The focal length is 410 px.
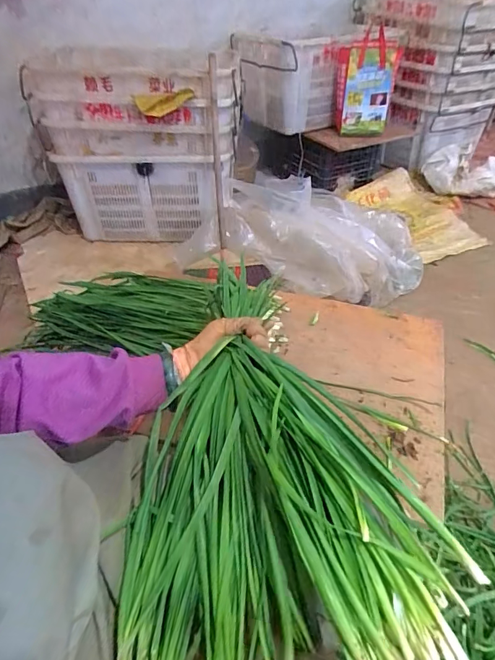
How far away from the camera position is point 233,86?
47.79 inches

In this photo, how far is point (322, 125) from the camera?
5.763ft

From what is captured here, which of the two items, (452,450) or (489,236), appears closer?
(452,450)

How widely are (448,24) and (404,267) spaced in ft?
3.238

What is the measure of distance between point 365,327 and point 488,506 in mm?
460

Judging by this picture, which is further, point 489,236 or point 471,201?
point 471,201

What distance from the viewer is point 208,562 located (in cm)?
33.1

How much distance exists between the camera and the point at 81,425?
391 mm

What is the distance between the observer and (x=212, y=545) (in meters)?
0.336

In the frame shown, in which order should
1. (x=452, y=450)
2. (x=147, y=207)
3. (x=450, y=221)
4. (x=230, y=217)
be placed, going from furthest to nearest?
(x=450, y=221) > (x=147, y=207) > (x=230, y=217) > (x=452, y=450)

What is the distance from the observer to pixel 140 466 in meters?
0.437

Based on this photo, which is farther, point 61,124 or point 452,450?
point 61,124

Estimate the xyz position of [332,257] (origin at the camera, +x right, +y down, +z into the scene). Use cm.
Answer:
(24.8, -21.2, 119.4)

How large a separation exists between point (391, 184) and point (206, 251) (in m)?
0.976

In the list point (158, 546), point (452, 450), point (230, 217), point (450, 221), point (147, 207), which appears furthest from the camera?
point (450, 221)

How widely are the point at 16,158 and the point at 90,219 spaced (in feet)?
1.419

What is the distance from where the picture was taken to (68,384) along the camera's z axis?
1.270 ft

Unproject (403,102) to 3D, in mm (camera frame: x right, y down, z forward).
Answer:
(723, -1052, 1892)

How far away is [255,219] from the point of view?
1261 millimetres

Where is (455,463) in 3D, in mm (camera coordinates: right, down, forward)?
(459, 295, 904)

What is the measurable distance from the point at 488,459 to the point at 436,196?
1.372 metres

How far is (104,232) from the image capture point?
5.184 ft

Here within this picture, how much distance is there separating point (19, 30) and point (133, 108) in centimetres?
55.8
